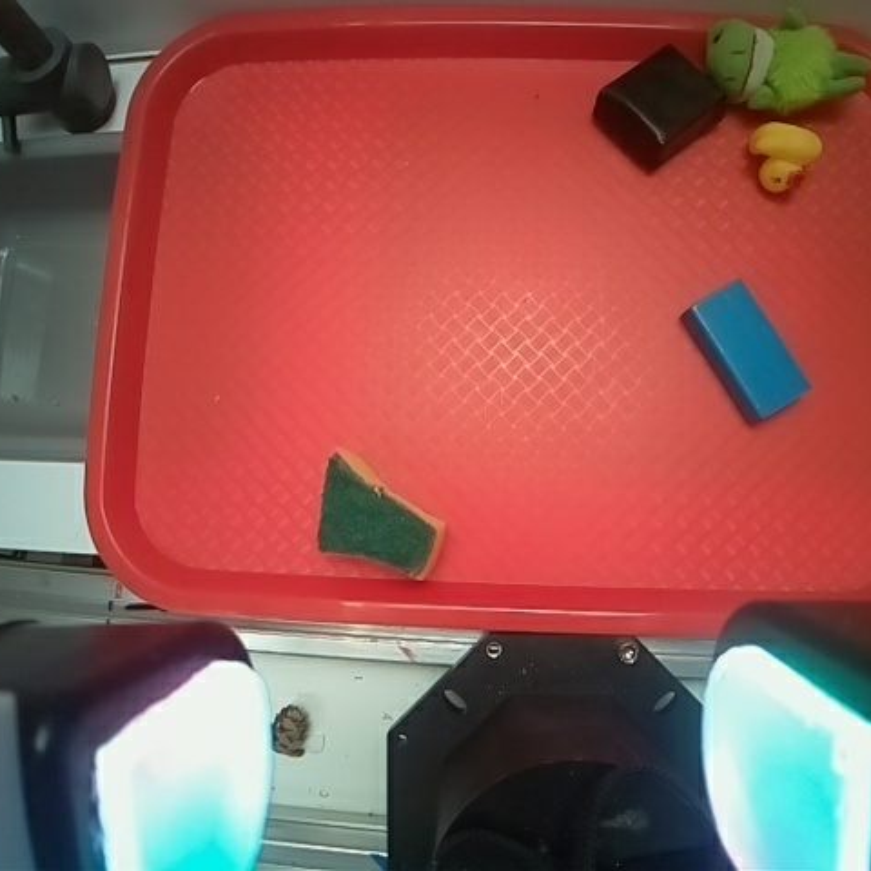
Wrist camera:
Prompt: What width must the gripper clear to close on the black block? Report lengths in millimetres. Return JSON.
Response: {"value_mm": 54}

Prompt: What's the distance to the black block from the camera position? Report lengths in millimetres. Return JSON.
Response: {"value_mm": 278}

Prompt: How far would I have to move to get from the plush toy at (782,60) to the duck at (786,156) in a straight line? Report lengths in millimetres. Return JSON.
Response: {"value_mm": 48}

